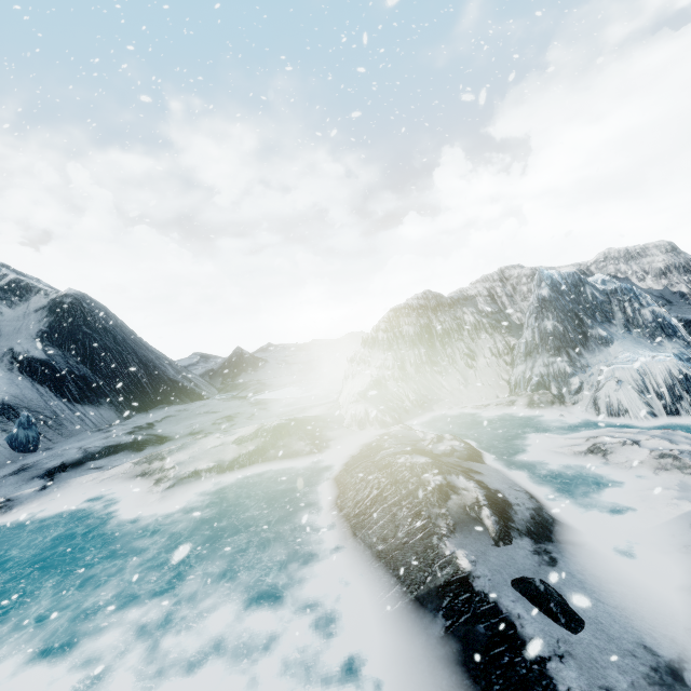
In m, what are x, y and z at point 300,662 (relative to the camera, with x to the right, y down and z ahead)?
(-0.58, 4.13, 4.50)

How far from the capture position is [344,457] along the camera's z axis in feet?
35.3

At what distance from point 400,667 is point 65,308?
105 ft

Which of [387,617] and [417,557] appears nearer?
[387,617]

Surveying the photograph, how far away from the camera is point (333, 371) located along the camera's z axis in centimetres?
3030

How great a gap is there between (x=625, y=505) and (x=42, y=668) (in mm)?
9827

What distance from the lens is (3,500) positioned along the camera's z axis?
11750 millimetres

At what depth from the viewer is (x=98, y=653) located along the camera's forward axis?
5215mm

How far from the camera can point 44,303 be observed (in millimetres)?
27500

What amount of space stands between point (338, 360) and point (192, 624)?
3498 cm

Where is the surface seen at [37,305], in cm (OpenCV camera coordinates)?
(-2470, -324, 2769)

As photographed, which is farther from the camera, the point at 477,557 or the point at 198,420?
the point at 198,420

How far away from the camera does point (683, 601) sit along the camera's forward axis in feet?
14.1

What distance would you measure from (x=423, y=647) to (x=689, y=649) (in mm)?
2789

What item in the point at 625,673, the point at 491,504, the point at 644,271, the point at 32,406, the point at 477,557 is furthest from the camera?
the point at 32,406

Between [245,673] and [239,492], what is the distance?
5.80m

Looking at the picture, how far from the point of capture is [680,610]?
4203 mm

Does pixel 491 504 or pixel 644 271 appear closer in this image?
pixel 491 504

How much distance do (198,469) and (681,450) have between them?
12.8 meters

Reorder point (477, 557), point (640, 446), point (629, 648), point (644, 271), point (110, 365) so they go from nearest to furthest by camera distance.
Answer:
point (629, 648)
point (477, 557)
point (640, 446)
point (644, 271)
point (110, 365)

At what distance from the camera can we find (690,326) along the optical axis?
46.2 ft

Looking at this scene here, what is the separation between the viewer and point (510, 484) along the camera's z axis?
7.19m

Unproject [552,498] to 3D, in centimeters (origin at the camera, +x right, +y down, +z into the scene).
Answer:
(415, 306, 693)
